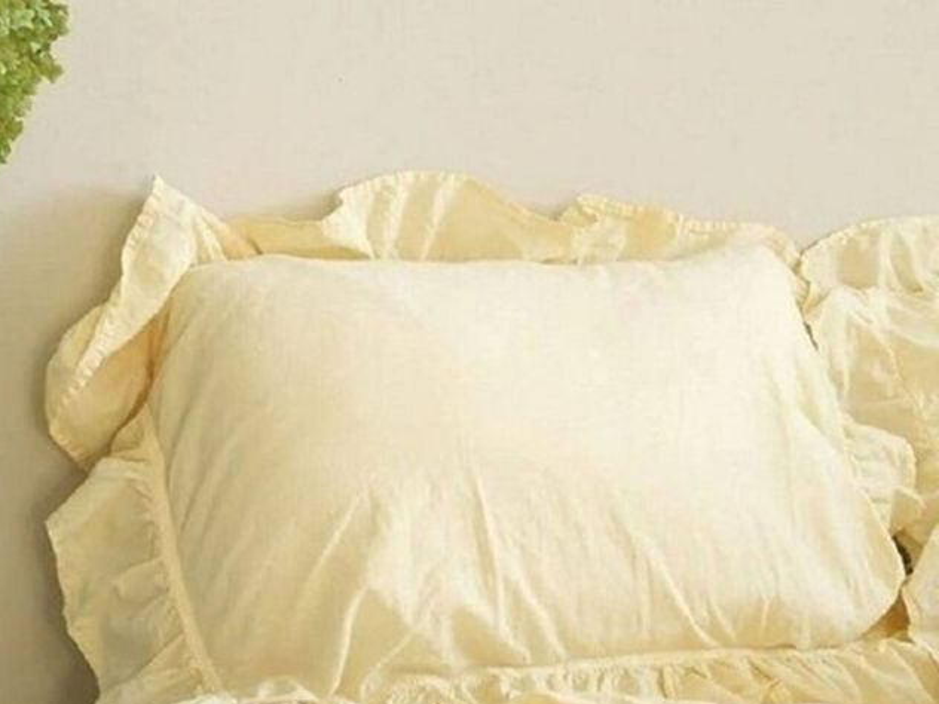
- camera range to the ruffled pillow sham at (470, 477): 2.93 meters
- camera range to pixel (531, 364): 3.01 meters
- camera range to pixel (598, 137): 3.31 meters
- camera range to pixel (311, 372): 2.96 meters
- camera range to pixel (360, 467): 2.91 meters
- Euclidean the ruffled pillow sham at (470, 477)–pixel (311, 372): 0.16 meters
